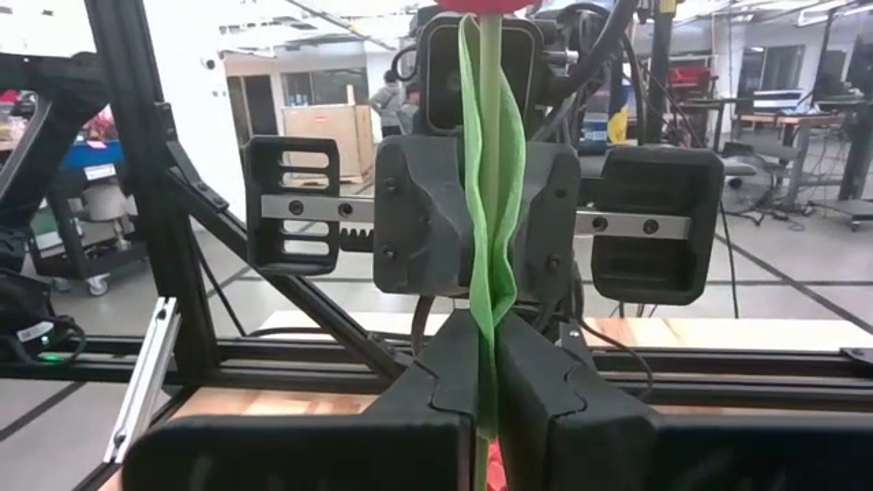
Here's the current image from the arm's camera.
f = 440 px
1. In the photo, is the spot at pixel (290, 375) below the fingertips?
yes
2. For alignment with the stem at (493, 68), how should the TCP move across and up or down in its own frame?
right: 0.2 centimeters; up: 5.8 centimeters
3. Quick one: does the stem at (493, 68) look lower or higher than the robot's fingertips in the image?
higher
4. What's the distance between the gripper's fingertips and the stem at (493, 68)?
5.9 centimeters
